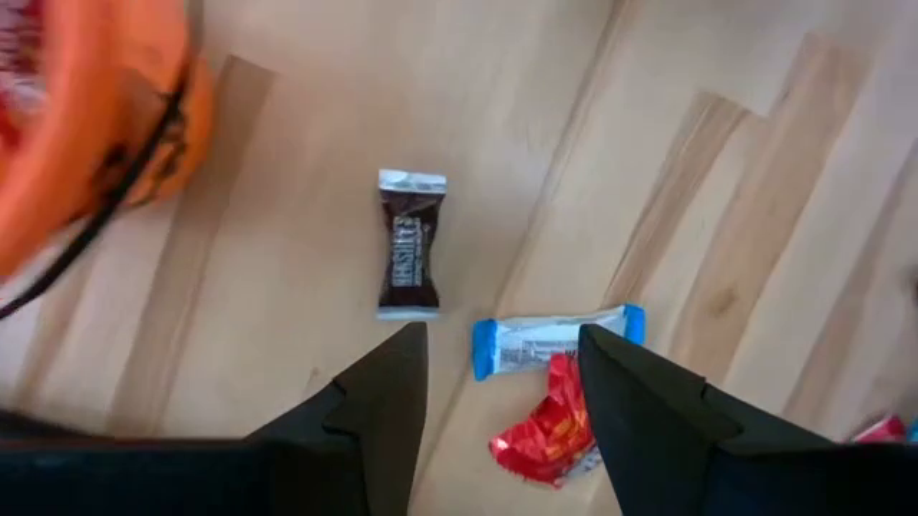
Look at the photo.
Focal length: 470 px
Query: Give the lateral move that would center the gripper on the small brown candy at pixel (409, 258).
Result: 3.6cm to the left.
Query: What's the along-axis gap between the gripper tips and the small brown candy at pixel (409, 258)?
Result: 11.1cm.
